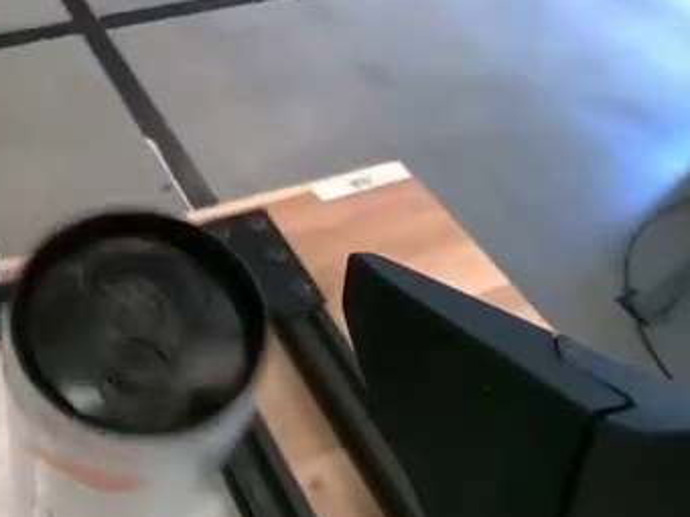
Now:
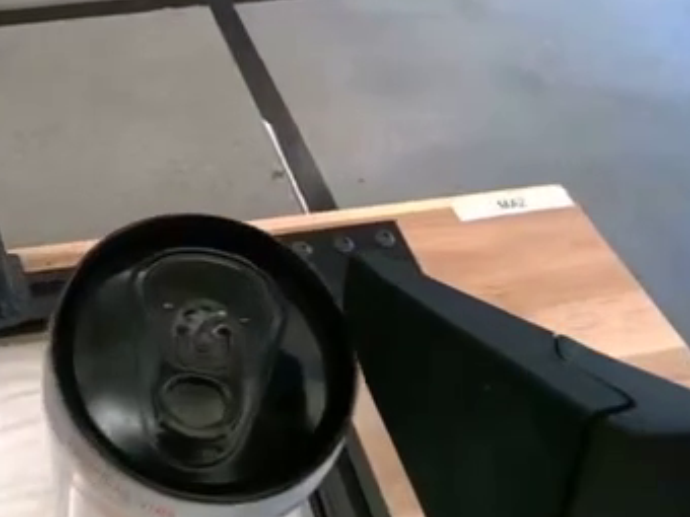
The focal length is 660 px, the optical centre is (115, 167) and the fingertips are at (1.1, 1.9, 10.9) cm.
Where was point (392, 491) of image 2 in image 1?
[291, 442]
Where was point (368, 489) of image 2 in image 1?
[269, 450]
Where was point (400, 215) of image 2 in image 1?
[270, 204]
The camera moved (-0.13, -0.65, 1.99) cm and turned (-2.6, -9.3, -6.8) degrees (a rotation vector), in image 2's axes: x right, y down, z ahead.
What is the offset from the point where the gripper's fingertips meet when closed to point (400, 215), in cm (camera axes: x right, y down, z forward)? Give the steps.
Same point in image 1: (270, 204)
Lens distortion: small, but there's too little parallax to triangulate reliably
Depth ≈ 31.7 cm
Right of the camera = (x - centre x) × depth / focal length = (400 - 115) × 31.7 / 660 = 13.7 cm
Down from the camera = (y - centre y) × depth / focal length = (215 - 167) × 31.7 / 660 = 2.3 cm
From the fingertips = (right, down, depth) - fingertips = (13.7, 2.3, 31.7) - (1.1, 1.9, 10.9) = (12.6, 0.4, 20.8) cm
Is that point where the fingertips would close? no
